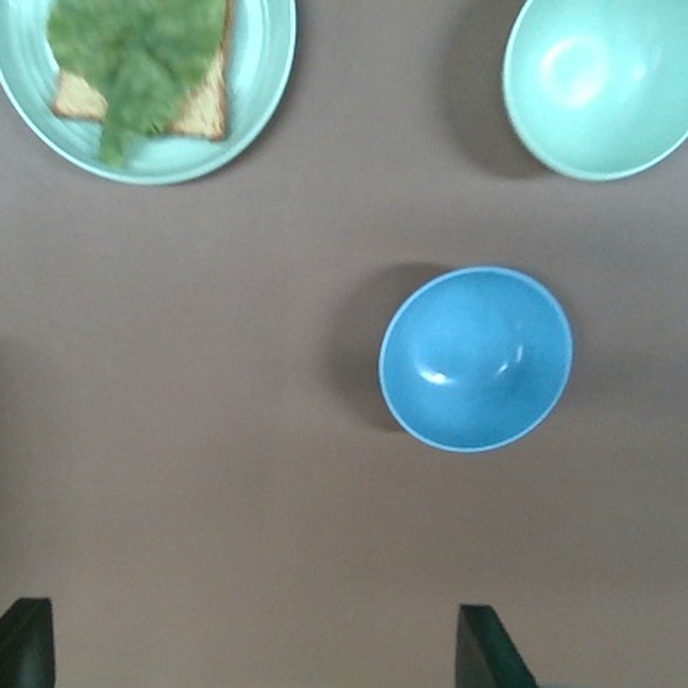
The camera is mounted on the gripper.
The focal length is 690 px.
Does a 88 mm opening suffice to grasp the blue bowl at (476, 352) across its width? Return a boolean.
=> false
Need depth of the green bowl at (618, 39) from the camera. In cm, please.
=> The depth is 44.9 cm.
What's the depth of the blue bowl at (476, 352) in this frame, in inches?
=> 20.6 in, roughly.
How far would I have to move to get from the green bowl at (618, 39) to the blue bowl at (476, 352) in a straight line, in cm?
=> I get 23.0 cm.
